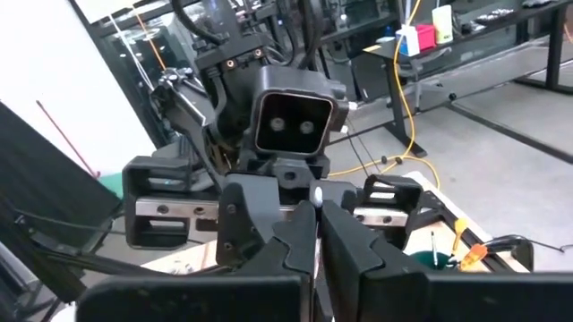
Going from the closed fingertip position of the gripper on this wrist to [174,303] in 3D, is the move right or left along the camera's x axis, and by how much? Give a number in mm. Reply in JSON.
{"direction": "left", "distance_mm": 25}

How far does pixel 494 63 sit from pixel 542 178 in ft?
7.548

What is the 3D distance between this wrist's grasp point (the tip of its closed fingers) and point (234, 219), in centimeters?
6.8

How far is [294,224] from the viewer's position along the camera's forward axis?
8.2cm

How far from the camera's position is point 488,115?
2530 mm

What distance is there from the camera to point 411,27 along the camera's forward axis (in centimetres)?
197.0

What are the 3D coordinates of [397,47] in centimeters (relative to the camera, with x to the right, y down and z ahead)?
(73.0, -78.4, 200.9)

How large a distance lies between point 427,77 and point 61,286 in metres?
3.843

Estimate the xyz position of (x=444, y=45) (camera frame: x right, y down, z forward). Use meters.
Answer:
(1.019, -0.772, 1.926)

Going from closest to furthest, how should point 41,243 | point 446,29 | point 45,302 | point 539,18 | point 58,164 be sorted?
point 41,243 < point 446,29 < point 45,302 < point 58,164 < point 539,18

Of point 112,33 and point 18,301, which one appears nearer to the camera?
point 18,301

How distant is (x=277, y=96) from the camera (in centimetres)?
16.6

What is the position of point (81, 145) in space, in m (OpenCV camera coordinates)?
(-2.378, -0.171, 3.249)

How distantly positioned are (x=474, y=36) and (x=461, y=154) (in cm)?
83.4

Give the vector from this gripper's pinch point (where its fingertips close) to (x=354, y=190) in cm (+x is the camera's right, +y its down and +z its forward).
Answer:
(2.6, -0.1, 6.4)

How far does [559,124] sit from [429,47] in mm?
1161

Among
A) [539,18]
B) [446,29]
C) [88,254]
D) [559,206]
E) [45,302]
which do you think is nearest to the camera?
[88,254]

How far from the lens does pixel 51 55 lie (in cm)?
292.2

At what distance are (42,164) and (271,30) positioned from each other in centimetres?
248.5

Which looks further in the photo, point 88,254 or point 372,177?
point 88,254

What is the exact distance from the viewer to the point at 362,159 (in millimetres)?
2560

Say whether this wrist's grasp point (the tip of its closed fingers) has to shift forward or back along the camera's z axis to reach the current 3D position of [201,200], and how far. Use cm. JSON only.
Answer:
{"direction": "forward", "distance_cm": 6.4}

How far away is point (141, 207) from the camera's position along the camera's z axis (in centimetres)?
16.6

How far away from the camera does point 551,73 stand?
252.3 centimetres

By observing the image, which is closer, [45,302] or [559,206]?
[559,206]

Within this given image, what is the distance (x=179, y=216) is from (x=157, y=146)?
12.524ft

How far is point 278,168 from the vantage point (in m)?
0.177
